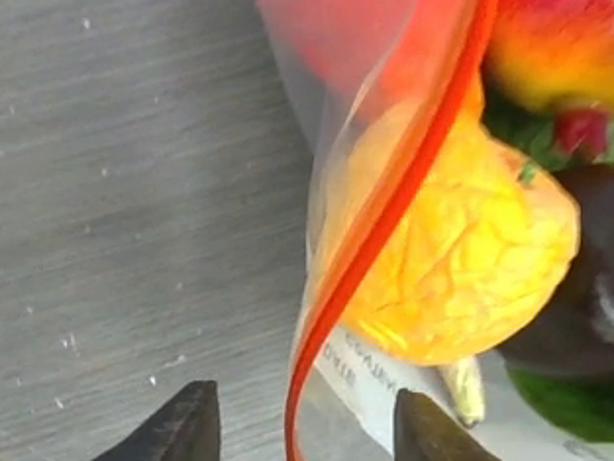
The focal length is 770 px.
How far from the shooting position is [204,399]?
134mm

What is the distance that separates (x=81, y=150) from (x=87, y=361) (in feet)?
0.25

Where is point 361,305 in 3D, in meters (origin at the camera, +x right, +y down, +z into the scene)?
(0.012, 0.017, 0.168)

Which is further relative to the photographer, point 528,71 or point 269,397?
point 269,397

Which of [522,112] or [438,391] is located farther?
[522,112]

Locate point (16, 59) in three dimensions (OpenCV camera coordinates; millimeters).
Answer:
(-102, -59, 278)

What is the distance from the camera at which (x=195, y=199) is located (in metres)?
0.29

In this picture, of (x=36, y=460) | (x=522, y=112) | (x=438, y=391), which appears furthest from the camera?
(x=36, y=460)

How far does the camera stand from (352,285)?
12.1 centimetres

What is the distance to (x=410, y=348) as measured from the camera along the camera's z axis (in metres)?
0.17

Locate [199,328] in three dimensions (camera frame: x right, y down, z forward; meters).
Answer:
(-0.041, 0.037, 0.289)

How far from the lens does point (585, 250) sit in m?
0.18

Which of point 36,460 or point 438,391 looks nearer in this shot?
point 438,391

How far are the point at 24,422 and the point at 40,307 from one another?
0.139 feet

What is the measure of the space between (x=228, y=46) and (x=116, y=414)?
0.471ft

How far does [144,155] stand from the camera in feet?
0.94

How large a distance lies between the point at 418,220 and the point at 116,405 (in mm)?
168

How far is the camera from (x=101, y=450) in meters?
0.28

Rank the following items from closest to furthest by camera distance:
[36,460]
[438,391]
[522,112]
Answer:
[438,391], [522,112], [36,460]

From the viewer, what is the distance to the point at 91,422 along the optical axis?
278mm

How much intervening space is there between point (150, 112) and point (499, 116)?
5.13 inches

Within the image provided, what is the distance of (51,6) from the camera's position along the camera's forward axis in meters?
0.28
